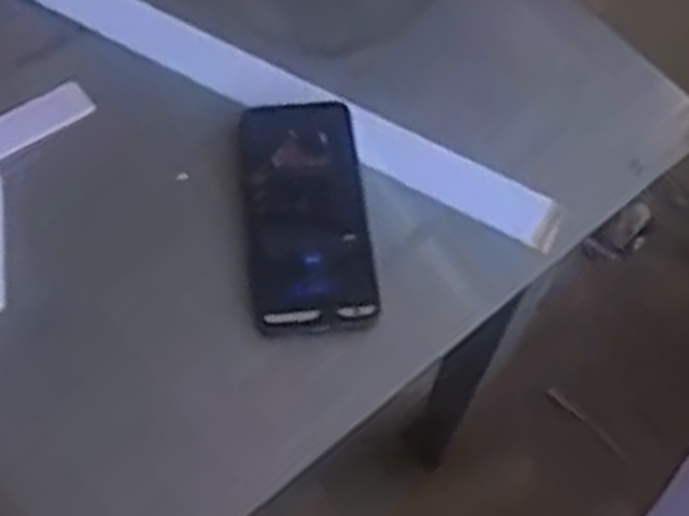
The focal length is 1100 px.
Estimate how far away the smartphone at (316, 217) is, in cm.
70.1
